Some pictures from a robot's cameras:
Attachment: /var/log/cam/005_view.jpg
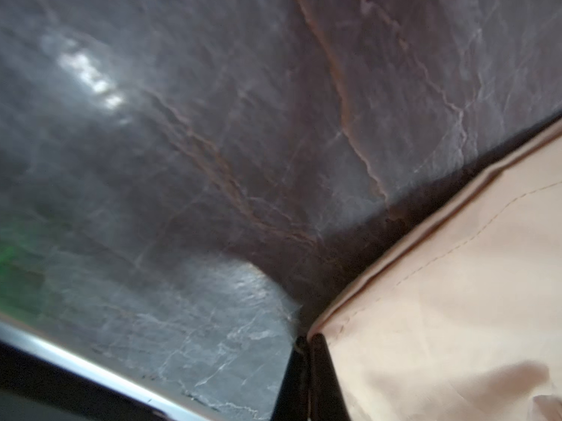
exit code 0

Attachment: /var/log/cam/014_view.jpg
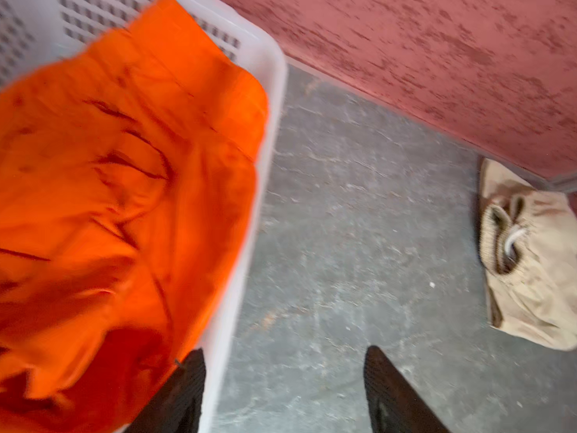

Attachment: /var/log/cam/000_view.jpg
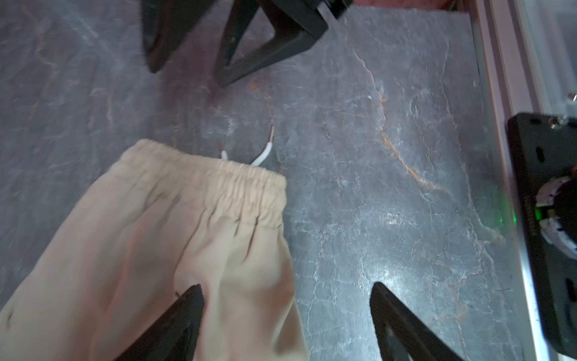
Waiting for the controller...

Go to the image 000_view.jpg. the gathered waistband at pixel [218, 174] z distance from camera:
6.6 in
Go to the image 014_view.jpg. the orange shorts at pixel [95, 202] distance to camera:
8.4 in
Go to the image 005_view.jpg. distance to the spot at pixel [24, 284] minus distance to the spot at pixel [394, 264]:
-0.8 in
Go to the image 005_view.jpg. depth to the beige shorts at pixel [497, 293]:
4.8 in
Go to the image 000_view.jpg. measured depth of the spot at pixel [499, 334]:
6.4 in
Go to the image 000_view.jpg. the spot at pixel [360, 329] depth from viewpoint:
6.6 in
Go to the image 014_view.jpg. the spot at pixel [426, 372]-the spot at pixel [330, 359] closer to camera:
the spot at pixel [330, 359]
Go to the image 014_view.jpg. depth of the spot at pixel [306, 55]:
16.8 in
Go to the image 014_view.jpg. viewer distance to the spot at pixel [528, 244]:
18.7 in
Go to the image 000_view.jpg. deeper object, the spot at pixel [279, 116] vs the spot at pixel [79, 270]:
the spot at pixel [279, 116]
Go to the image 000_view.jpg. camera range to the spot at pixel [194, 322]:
3.4 in
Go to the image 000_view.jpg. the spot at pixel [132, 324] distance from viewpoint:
5.5 in
